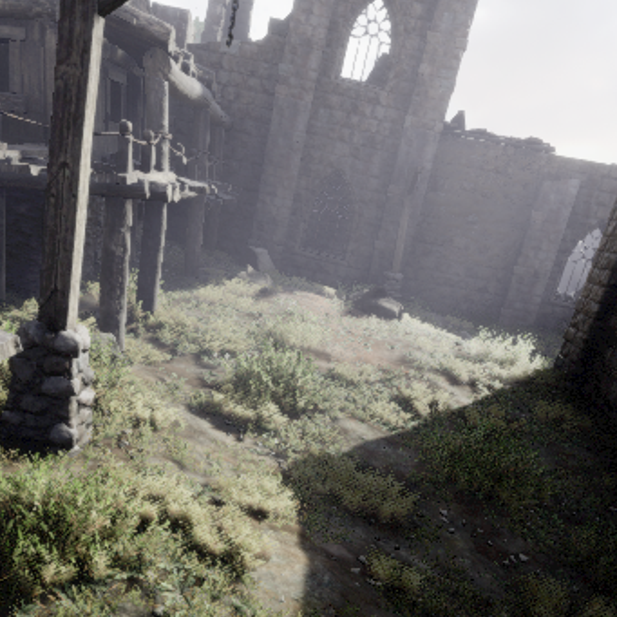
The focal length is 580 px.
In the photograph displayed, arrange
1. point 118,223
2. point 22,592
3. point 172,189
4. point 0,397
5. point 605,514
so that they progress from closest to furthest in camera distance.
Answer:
point 22,592 < point 0,397 < point 605,514 < point 118,223 < point 172,189

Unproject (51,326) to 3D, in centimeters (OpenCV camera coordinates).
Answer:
(-241, 18, 523)

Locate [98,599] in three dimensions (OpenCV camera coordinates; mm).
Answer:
(-1338, 1858, 3366)

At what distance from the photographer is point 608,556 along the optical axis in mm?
6874

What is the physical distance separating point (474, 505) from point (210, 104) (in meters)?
12.4

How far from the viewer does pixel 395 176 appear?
73.0ft

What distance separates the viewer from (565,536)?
7517 mm

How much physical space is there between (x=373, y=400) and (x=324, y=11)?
52.3ft

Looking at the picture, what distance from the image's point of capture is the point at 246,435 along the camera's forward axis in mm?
8033

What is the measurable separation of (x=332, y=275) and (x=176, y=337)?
12304 mm

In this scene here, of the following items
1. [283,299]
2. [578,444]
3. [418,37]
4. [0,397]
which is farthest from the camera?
[418,37]

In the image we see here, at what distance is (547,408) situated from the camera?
11622 mm

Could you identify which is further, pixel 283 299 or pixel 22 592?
pixel 283 299

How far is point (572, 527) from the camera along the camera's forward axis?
7775 mm

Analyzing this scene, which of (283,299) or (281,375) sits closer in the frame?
(281,375)

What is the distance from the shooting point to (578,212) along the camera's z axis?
23067 mm

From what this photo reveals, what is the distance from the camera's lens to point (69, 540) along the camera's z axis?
3.65 meters

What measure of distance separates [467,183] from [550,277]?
4.86m

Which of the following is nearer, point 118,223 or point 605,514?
point 605,514

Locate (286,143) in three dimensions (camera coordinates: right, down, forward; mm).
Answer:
(-898, -5762, 21864)

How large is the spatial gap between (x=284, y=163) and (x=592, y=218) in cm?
1150

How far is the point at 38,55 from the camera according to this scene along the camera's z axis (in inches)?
443

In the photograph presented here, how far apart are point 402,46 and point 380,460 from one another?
58.0ft
